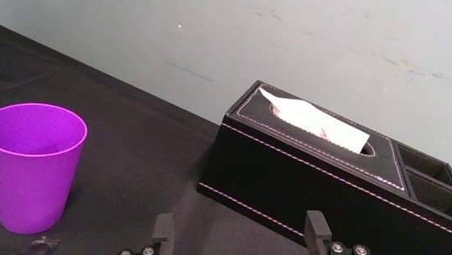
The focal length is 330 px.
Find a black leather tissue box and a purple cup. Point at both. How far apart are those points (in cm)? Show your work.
Black leather tissue box: pixel (387, 197), depth ≈ 27.1 cm
Purple cup: pixel (32, 141), depth ≈ 25.1 cm
Gap in the image plane ≈ 29.0 cm
Depth gap = 27.1 - 25.1 = 2.0 cm
Distance = sqrt(gap in the image plane^2 + depth gap^2) = sqrt(29.0^2 + 2.0^2) = 29.1 cm
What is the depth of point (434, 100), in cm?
59.7
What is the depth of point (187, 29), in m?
0.715
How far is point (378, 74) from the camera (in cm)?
61.5
